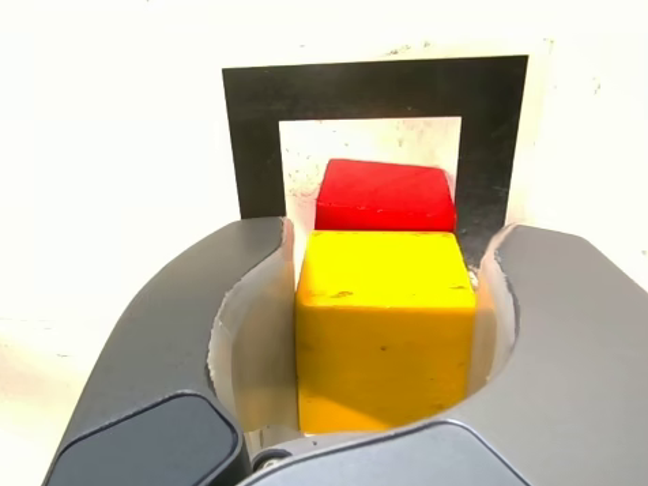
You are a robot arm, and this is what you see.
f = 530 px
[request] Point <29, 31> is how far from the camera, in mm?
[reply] 181 mm.
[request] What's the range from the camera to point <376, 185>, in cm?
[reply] The camera is 16.9 cm from point <376, 185>.
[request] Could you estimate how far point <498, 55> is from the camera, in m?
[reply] The depth is 0.169 m.
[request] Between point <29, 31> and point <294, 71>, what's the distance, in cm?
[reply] roughly 9.4 cm
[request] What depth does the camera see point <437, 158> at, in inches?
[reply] 7.3 in or so.
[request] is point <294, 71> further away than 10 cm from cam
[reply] yes
